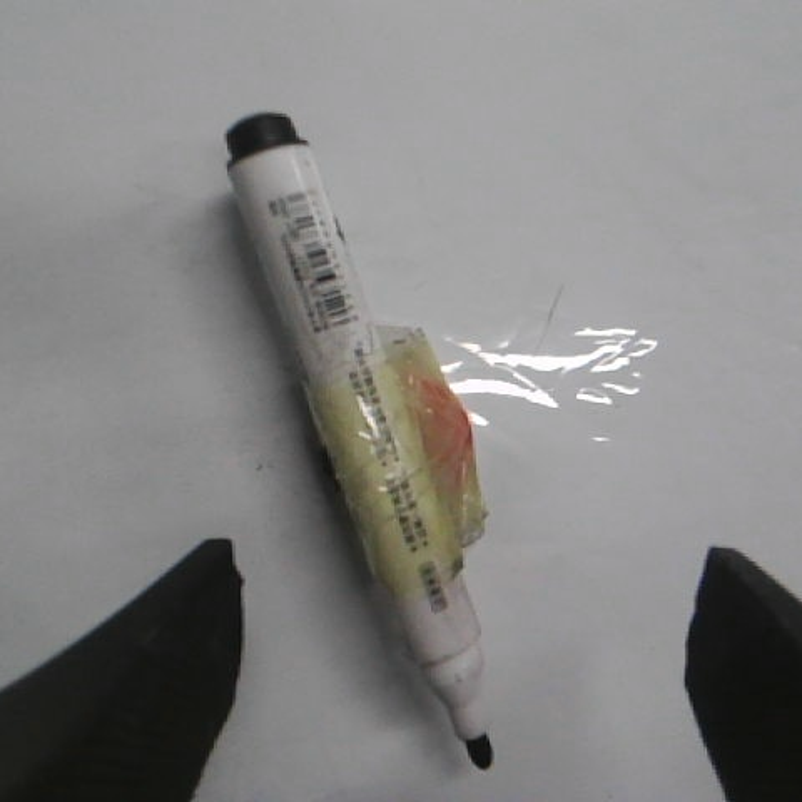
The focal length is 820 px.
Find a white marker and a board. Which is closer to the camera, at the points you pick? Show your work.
White marker: pixel (351, 403), depth ≈ 15.4 cm
Board: pixel (769, 184), depth ≈ 19.5 cm
Comparison: 15.4 < 19.5
Answer: white marker
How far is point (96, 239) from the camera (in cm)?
17.0
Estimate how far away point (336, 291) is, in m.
0.153
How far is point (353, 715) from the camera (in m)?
0.180
